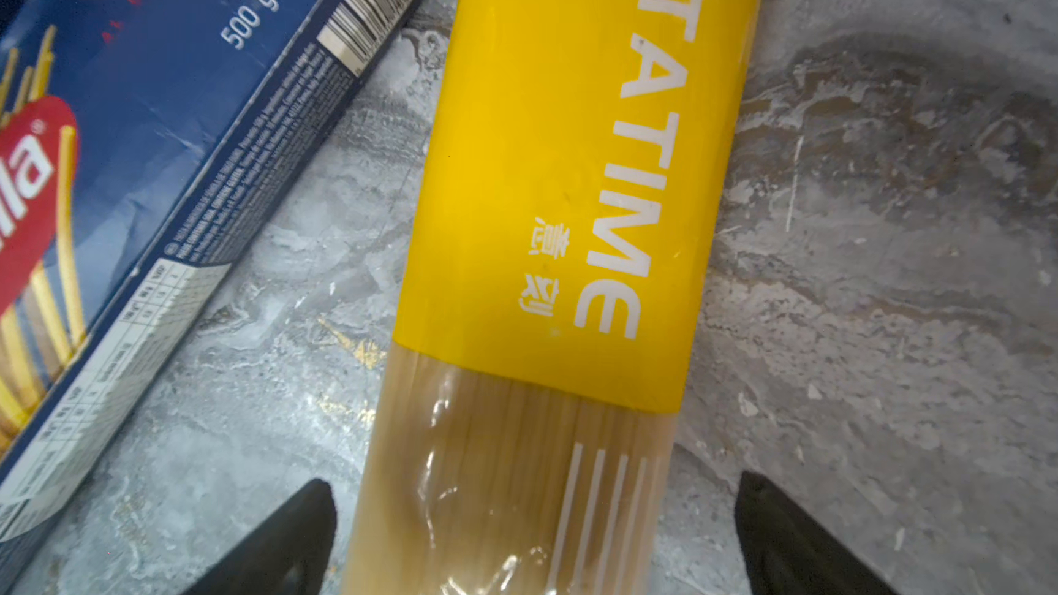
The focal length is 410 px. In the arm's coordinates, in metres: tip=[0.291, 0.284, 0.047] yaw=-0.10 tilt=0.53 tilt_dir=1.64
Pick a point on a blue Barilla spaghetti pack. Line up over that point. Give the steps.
Blue Barilla spaghetti pack: at (173, 72)
Going straight down, the gripper lands at: (537, 502)
Gap right in the image ≈ -0.091 m
Gap up in the image ≈ 0.095 m
Image right, in the arm's axes = (cos(yaw), sin(yaw)) = (cos(-0.10), sin(-0.10)) = (0.995, -0.100)
Image up, in the arm's axes = (-sin(yaw), cos(yaw)) = (0.100, 0.995)
Move = gap right · image right + gap up · image up = -0.091 · (0.995, -0.100) + 0.095 · (0.100, 0.995) = (-0.081, 0.104) m
Target = tip + move = (0.291, 0.284) + (-0.081, 0.104) = (0.210, 0.388) m
Distance to move = √((-0.081)² + 0.104²) = 0.132 m
Already lined up (within 0.02 m)? 0.132 ≥ 0.02, so no
